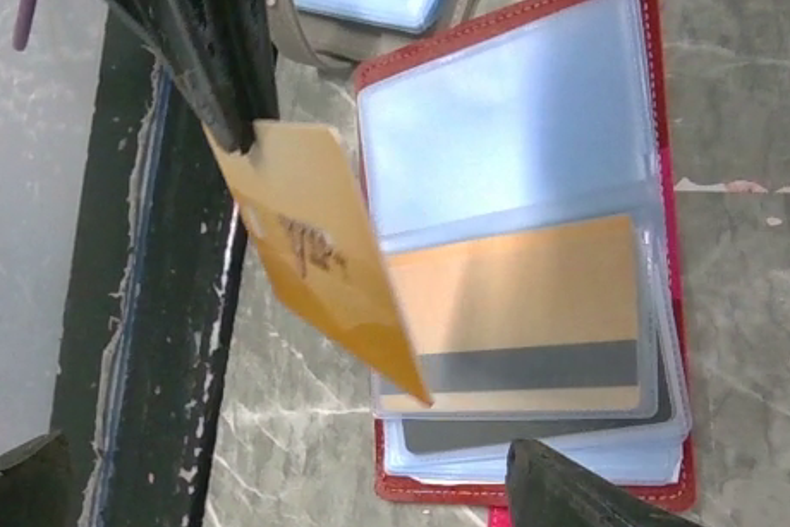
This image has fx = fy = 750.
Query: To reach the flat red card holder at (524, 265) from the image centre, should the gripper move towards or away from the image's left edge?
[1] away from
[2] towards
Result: [1] away from
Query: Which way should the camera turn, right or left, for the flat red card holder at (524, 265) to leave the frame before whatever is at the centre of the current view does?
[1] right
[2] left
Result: [2] left
